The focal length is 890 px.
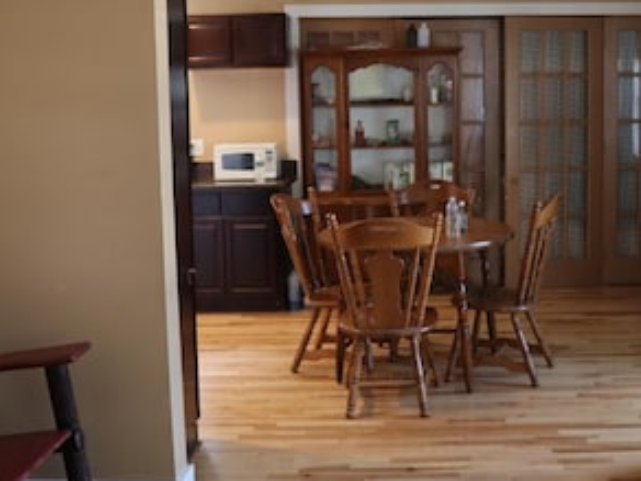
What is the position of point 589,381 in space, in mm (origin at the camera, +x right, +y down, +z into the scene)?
(1414, 736, 4617)

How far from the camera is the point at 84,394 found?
341 centimetres

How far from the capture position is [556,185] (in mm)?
6592

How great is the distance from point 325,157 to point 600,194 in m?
2.09

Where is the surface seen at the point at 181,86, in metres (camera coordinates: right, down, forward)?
(-0.55, -0.62, 3.58)

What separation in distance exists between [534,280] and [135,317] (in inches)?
87.8

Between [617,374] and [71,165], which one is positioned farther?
[617,374]

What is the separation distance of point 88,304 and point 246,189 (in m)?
2.92

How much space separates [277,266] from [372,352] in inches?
53.8

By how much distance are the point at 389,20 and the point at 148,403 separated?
158 inches

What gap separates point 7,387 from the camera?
3468 mm

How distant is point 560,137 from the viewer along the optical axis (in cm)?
655

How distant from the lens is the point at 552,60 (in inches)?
254

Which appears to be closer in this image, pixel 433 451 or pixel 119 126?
pixel 119 126

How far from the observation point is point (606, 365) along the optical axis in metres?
4.85

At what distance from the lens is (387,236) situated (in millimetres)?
3986

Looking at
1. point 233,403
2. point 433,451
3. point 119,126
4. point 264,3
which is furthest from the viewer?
point 264,3

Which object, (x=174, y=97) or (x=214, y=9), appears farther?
(x=214, y=9)

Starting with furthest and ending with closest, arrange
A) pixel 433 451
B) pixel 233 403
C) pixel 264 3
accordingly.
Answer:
pixel 264 3 → pixel 233 403 → pixel 433 451

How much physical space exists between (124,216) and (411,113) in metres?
3.71

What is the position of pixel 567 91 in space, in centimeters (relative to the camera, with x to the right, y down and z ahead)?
(185, -112, 648)

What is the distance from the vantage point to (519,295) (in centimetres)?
471

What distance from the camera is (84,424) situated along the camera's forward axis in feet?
11.3
